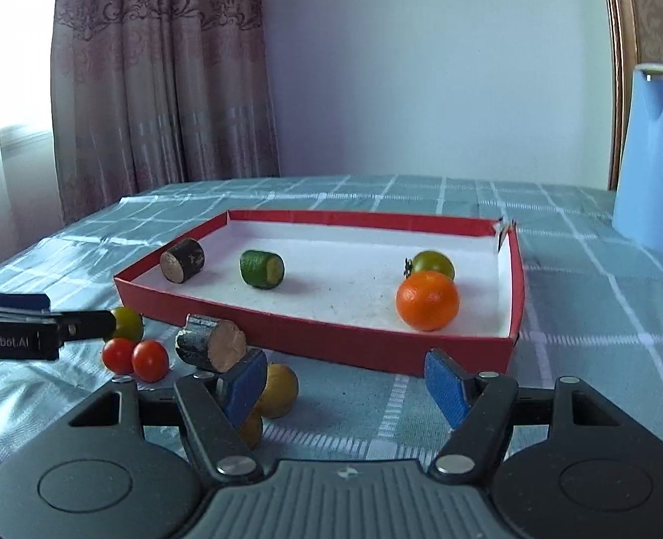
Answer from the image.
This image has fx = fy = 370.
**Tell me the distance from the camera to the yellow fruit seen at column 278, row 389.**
~0.18m

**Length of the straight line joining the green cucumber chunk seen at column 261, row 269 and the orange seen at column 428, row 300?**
~0.14m

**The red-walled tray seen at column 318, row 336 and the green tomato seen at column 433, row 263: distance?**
~0.11m

